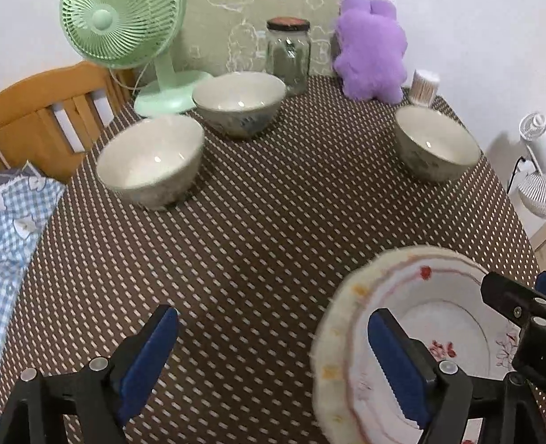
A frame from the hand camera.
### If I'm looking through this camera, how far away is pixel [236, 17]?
43.8 cm.

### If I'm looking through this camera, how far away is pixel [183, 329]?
22.3 cm.

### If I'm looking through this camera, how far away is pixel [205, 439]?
16.4 cm.

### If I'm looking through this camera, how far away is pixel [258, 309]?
23.6 cm.

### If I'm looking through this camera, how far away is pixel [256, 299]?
24.1 cm.

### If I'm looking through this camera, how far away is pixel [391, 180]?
33.5 cm.

